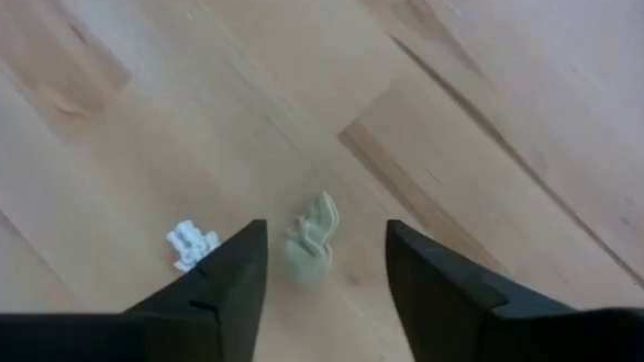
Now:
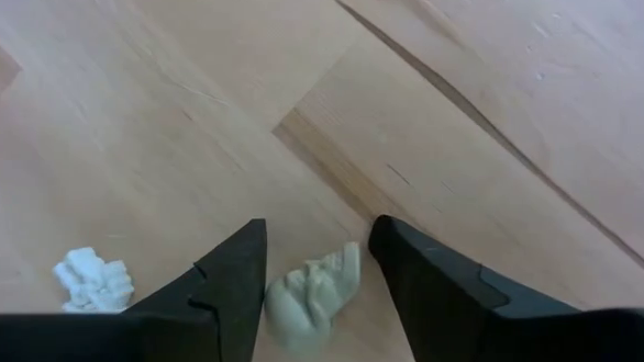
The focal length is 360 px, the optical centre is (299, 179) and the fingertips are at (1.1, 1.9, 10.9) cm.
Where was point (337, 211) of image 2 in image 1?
[383, 198]
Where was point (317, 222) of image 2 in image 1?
[367, 205]
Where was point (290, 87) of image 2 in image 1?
[352, 103]
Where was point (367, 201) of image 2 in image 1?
[407, 193]
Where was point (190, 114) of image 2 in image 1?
[271, 118]
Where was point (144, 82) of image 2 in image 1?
[235, 92]
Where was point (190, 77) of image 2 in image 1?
[273, 90]
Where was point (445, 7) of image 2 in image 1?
[476, 49]
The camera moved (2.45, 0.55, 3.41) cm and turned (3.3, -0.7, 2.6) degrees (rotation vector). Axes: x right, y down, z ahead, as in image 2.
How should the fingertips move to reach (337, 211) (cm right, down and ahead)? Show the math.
Same point in image 1: (383, 198)
Lens distortion: small
Corrected for the turn = (383, 198) rotated by (-3.3, 0.7, -2.6) degrees = (389, 215)
Shift in x = 389 − 337 = 52 px
Pixels from centre = 389 − 299 = 90 px
Depth = (focal length × move right − pixels from centre × move ahead) ÷ shift = (360 × 2.45 − 90 × 3.41) ÷ 52 = (882 − 306.9) ÷ 52 = 575.1 ÷ 52 = 11.1 cm
Right of the camera = (x − centre x) × depth ÷ focal length = (337 − 299) × 11.1 ÷ 360 = 1.2 cm
Down from the camera = (y − centre y) × depth ÷ focal length = (211 − 179) × 11.1 ÷ 360 = 1.0 cm
Offset = (right, down, depth) − fingertips = (1.2, 1.0, 11.1) − (1.1, 1.9, 10.9) = (0.1, -0.9, 0.2) cm
If I closed now, would that point be between the fingertips? yes
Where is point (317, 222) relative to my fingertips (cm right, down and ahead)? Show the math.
Same point in image 1: (367, 205)
Lens distortion: small
Corrected for the turn = (367, 205) rotated by (-3.3, 0.7, -2.6) degrees = (374, 223)
Shift in x = 374 − 317 = 57 px
Pixels from centre = 374 − 299 = 75 px
Depth = (focal length × move right − pixels from centre × move ahead) ÷ shift = (360 × 2.45 − 75 × 3.41) ÷ 57 = (882 − 255.75) ÷ 57 = 626.25 ÷ 57 = 11.0 cm
Right of the camera = (x − centre x) × depth ÷ focal length = (317 − 299) × 11.0 ÷ 360 = 0.6 cm
Down from the camera = (y − centre y) × depth ÷ focal length = (222 − 179) × 11.0 ÷ 360 = 1.3 cm
Offset = (right, down, depth) − fingertips = (0.6, 1.3, 11.0) − (1.1, 1.9, 10.9) = (-0.5, -0.6, 0.1) cm
If I closed now, would that point be between the fingertips? yes
